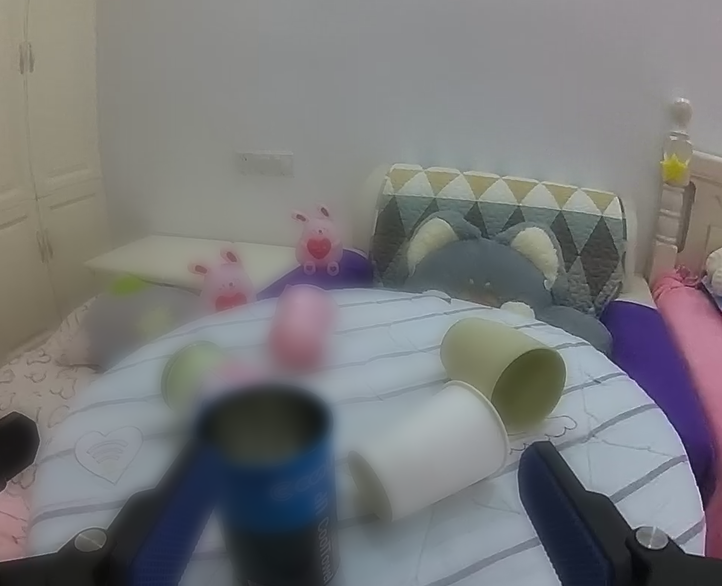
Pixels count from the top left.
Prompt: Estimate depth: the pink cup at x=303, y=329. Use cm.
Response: 42.1

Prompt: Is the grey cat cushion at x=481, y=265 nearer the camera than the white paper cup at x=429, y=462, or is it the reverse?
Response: white paper cup

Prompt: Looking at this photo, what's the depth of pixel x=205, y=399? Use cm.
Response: 29.9

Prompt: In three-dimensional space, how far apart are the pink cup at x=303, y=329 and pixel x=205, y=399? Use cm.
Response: 14.0

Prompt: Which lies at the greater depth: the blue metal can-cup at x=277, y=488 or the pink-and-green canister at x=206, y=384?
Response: pink-and-green canister

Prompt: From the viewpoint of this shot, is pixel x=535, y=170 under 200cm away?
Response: Yes

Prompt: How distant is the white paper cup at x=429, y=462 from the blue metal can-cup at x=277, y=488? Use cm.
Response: 11.1

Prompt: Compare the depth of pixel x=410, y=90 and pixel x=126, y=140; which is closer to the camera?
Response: pixel x=410, y=90

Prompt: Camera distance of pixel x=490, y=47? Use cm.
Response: 108.7

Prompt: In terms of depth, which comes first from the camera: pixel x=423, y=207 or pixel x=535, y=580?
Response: pixel x=535, y=580

